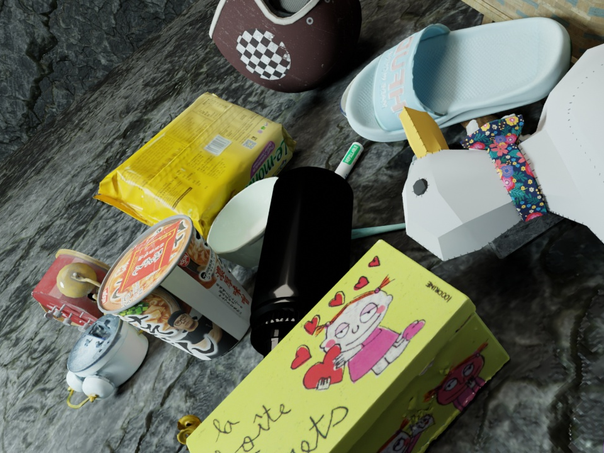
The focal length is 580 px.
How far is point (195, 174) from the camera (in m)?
0.74
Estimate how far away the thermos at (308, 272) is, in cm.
54.7
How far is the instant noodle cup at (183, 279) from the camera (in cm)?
61.2
